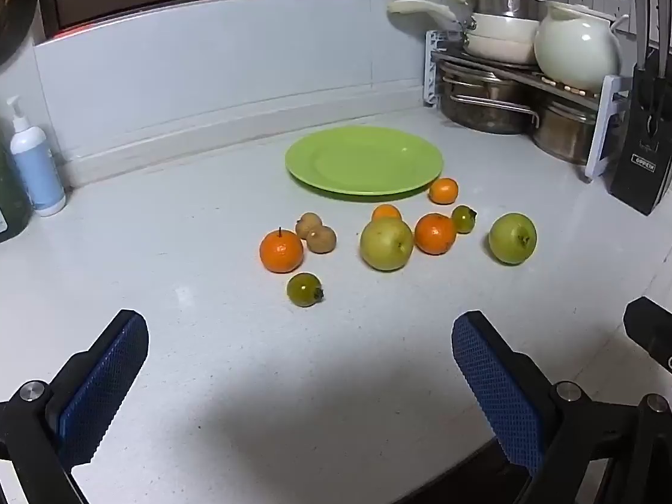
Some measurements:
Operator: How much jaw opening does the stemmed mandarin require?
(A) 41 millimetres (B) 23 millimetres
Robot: A
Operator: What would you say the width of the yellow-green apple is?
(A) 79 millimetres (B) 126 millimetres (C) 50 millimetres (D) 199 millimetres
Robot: C
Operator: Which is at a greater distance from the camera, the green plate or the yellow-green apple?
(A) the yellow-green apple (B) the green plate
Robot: B
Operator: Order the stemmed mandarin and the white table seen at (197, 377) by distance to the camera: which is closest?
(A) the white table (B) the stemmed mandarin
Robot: A
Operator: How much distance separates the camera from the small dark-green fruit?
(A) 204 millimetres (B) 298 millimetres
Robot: B
